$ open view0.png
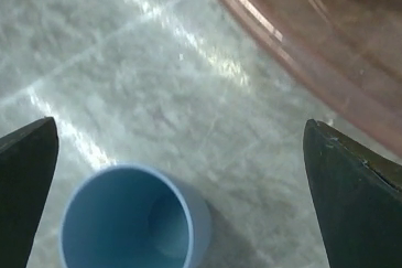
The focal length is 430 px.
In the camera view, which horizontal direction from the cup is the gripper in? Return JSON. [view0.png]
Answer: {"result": "right"}
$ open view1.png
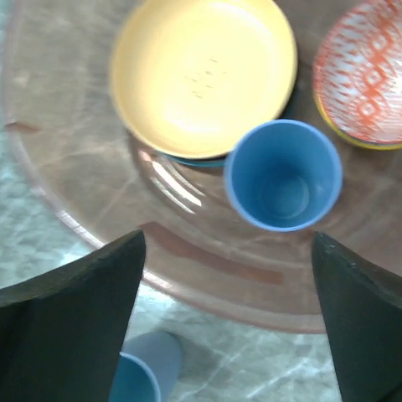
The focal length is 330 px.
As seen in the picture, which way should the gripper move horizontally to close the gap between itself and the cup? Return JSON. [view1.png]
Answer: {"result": "right"}
